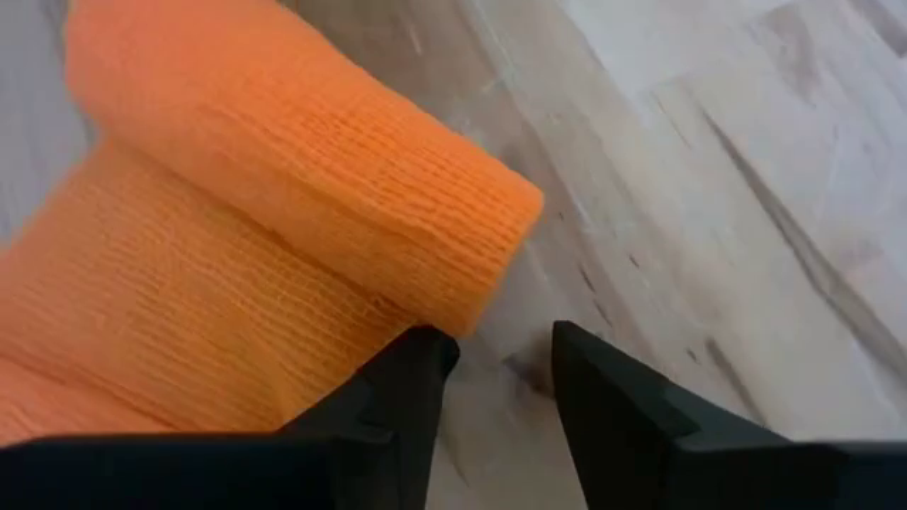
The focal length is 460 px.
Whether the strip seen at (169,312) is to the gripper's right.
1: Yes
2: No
2
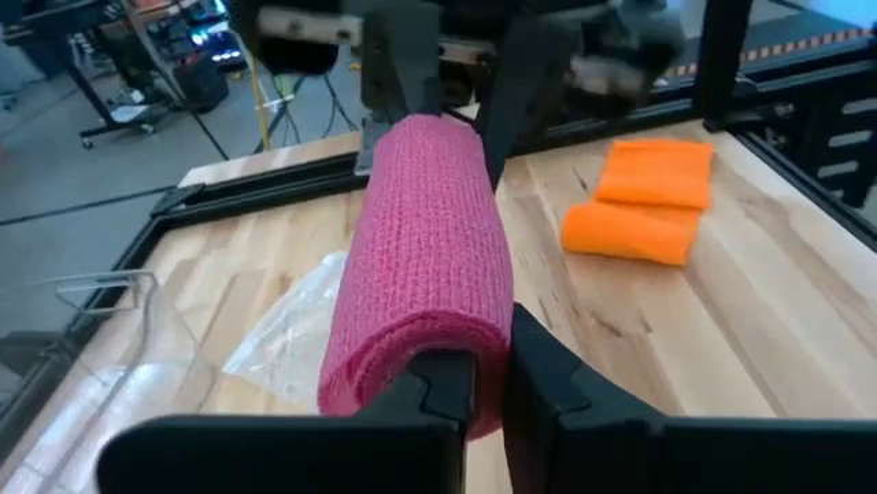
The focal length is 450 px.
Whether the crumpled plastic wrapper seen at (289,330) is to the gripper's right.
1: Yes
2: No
2
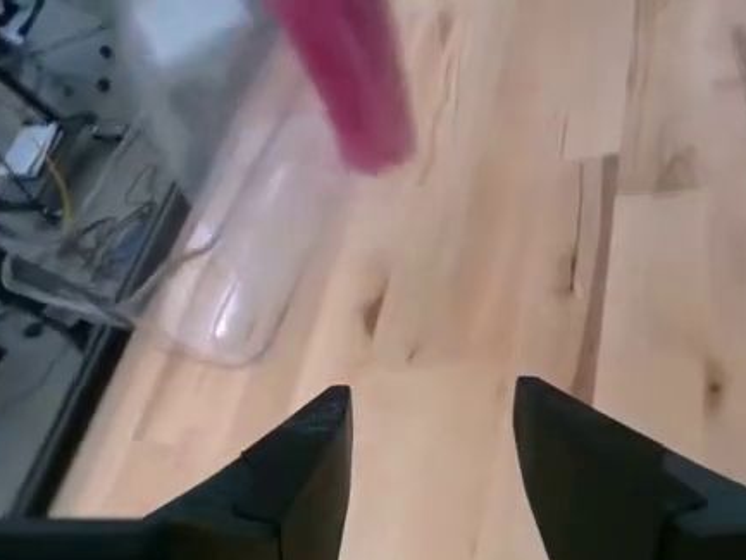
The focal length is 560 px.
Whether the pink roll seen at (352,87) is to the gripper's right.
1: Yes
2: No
2
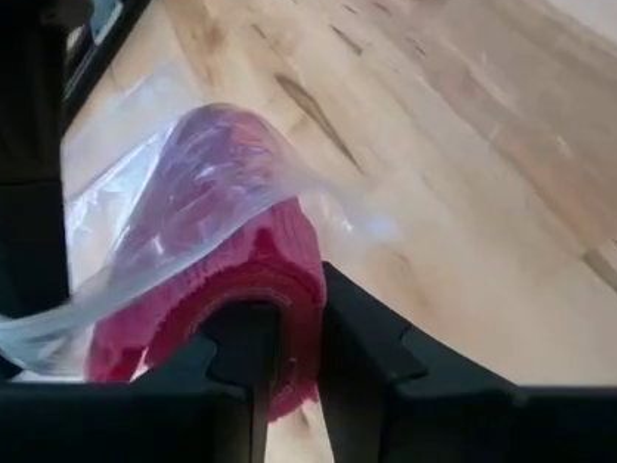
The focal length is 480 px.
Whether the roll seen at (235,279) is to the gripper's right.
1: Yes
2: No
2
